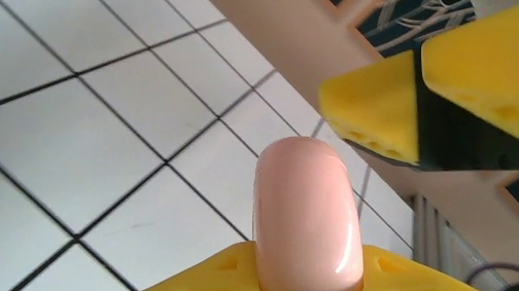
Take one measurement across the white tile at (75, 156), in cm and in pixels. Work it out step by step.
Real size ≈ 9.5 cm
Endpoints: (16, 100), (118, 197)
Size in the image = sqrt((118 - 16)^2 + (197 - 100)^2) = 141 px
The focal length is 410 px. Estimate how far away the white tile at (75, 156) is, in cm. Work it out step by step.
Depth = focal length * real size / size in the image = 410 * 9.5 / 141 = 27.6 cm
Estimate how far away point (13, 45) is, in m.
0.30
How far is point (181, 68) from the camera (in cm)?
43.2
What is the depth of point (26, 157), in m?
0.25
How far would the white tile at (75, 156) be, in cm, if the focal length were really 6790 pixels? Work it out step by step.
Depth = focal length * real size / size in the image = 6790 * 9.5 / 141 = 457.5 cm
